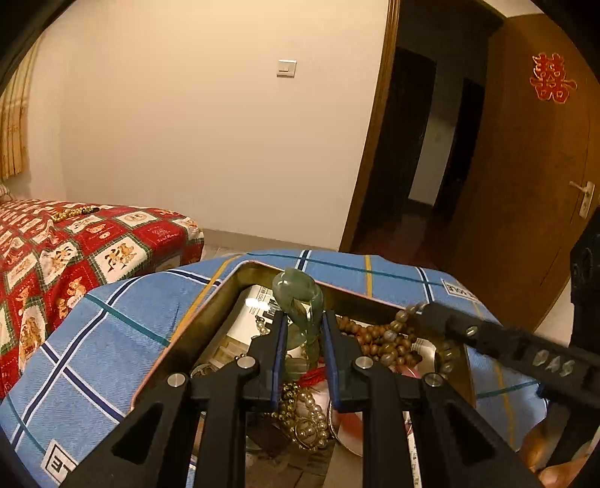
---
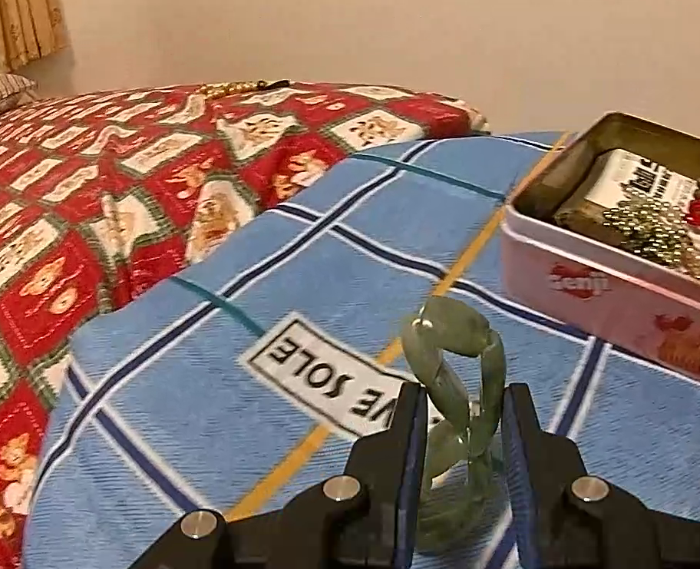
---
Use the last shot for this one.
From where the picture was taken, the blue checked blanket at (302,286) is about 22.6 cm away.
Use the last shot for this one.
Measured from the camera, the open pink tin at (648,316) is 16.0 cm away.
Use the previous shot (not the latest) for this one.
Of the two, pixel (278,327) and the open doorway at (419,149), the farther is the open doorway at (419,149).
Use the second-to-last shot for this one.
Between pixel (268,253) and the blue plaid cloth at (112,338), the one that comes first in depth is the blue plaid cloth at (112,338).
